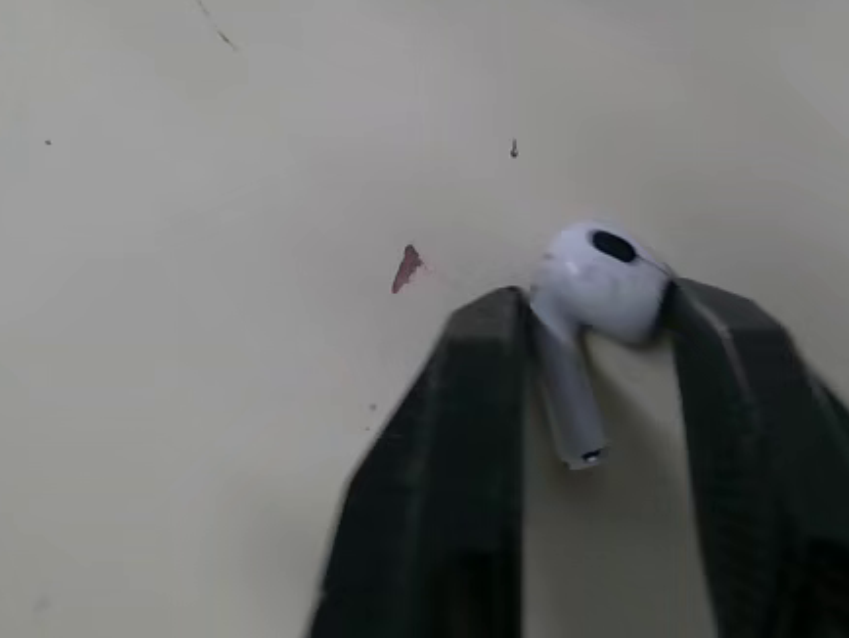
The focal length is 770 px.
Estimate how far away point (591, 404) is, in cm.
10.0
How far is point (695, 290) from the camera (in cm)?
9.0
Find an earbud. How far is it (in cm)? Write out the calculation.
Position in the image: (597, 280)
Opposite edges: (549, 419), (622, 233)
Span in the image = √((622 − 549)² + (419 − 233)²) = 200 px
Real span ≈ 2.7 cm
Distance = focal length × real span / span in the image = 770 × 2.7 / 200 = 10.4 cm
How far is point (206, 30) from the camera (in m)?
0.128
